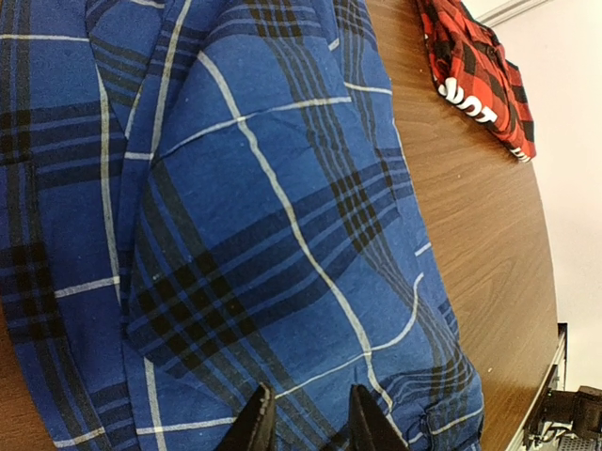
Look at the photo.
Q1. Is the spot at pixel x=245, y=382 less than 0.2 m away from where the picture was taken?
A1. yes

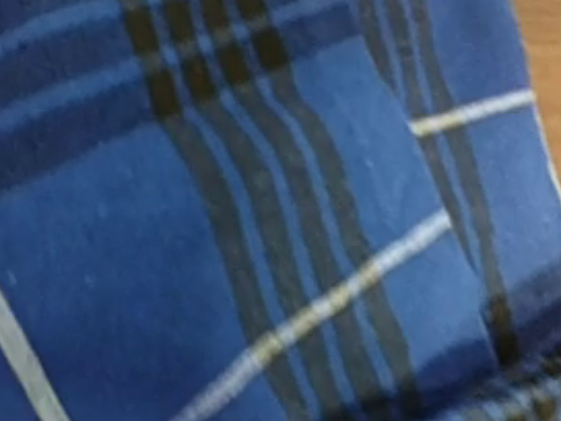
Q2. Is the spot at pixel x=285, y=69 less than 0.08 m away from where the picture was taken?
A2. no

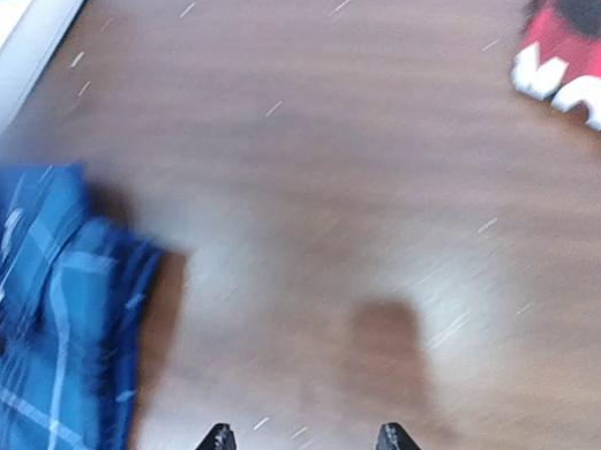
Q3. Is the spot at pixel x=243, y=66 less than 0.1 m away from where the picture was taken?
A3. no

